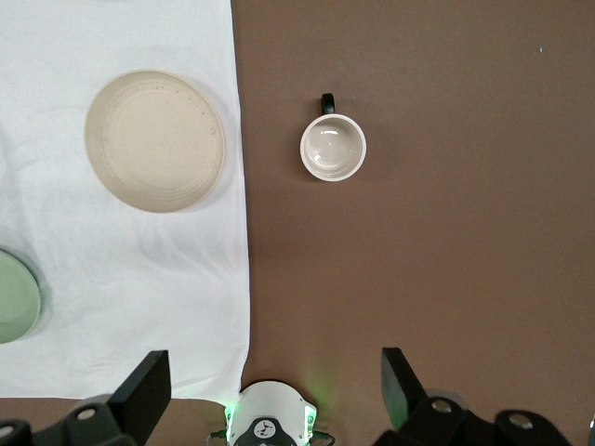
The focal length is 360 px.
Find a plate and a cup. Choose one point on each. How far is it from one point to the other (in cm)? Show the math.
Plate: at (153, 134), depth ≈ 58.6 cm
Cup: at (333, 139), depth ≈ 59.0 cm
Offset in the image plane ≈ 29.4 cm
Depth offset = 59.0 - 58.6 = 0.4 cm
Total distance = √(offset in the image plane² + depth offset²) = √(29.4² + 0.4²) = 29.4 cm
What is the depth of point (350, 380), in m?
0.720
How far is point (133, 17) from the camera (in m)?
0.545
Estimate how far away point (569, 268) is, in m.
0.651
